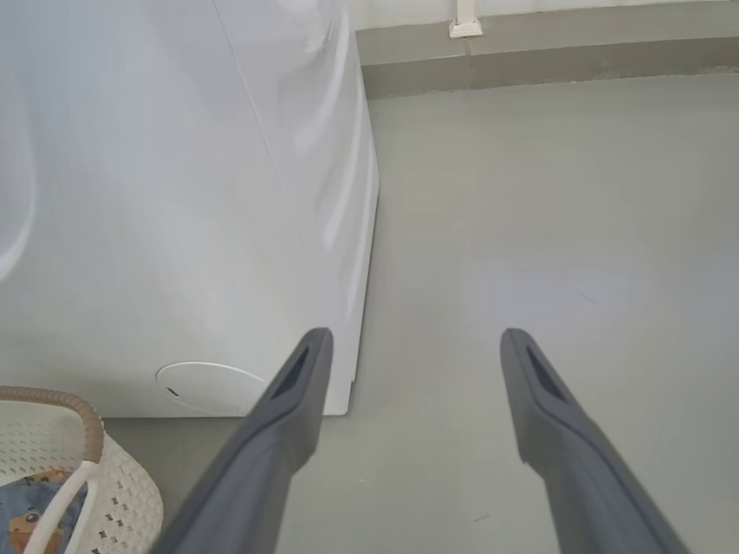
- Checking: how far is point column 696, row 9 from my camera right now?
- 32.7 inches from the camera.
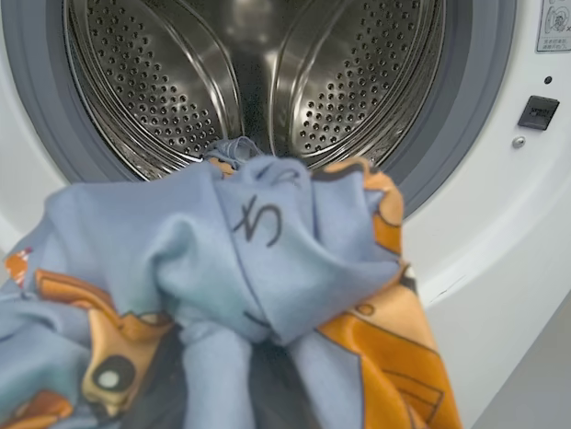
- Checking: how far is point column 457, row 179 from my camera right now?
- 14.5 inches from the camera.
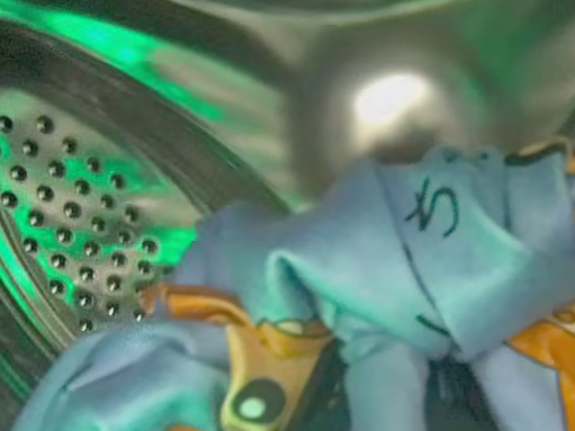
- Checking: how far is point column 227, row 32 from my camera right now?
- 10.7 inches from the camera.
